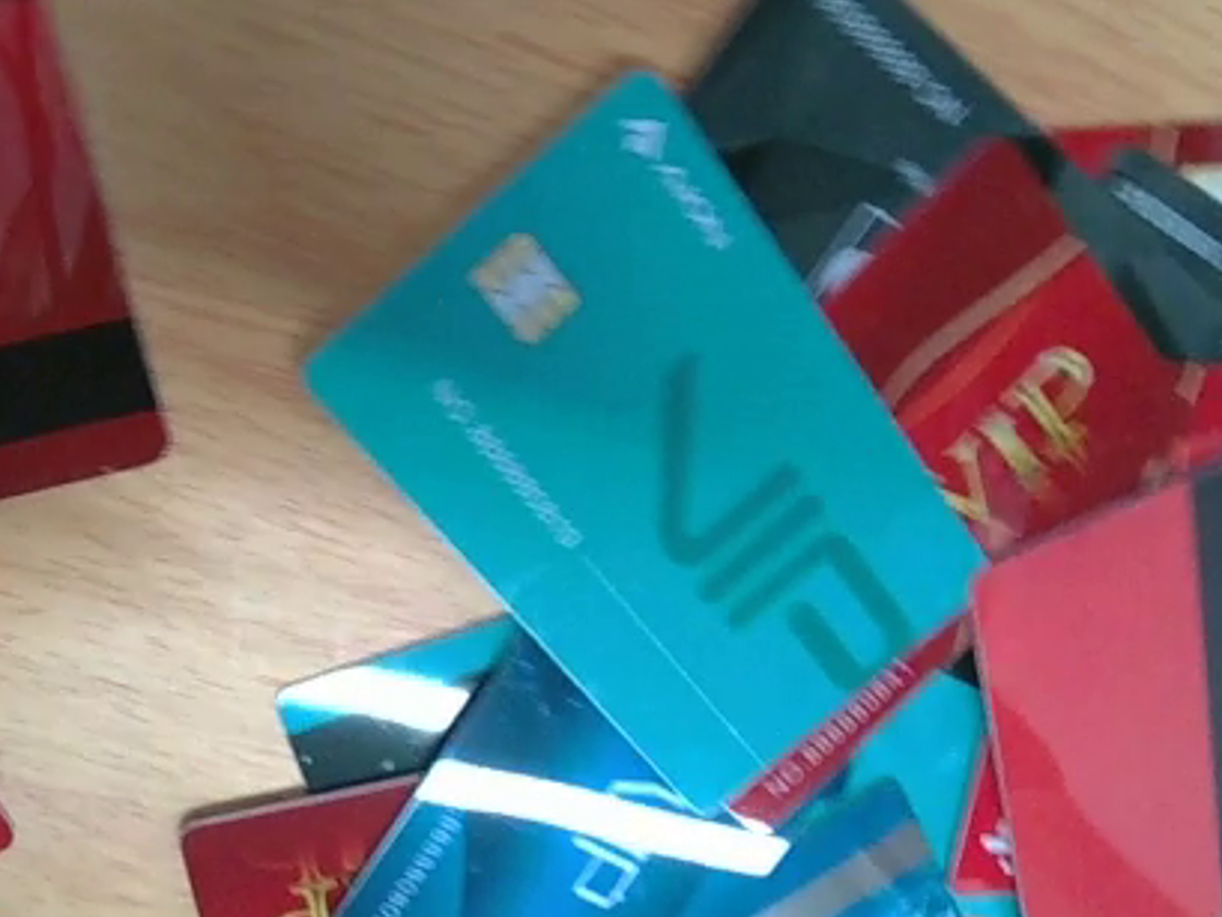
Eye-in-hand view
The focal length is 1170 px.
Input: In the camera image, which way does the gripper travel when it goes straight from the black VIP card at pixel [838, 106] over to the teal VIP card at pixel [605, 389]: right or left?
Output: left
Input: Would the gripper need to open wider for the black VIP card at pixel [838, 106] than for the teal VIP card at pixel [605, 389]?
Output: no
Input: Held at the same distance in front of a wrist camera, which would block less of the view, the black VIP card at pixel [838, 106] or the teal VIP card at pixel [605, 389]?
Output: the black VIP card
Input: Would the left-right distance between the black VIP card at pixel [838, 106] and the teal VIP card at pixel [605, 389] start shrinking if the black VIP card at pixel [838, 106] rolled toward the left of the picture?
Output: yes
Input: Working up from the photo's lower edge, would the teal VIP card at pixel [605, 389] be met sooner than the black VIP card at pixel [838, 106]?
Output: yes
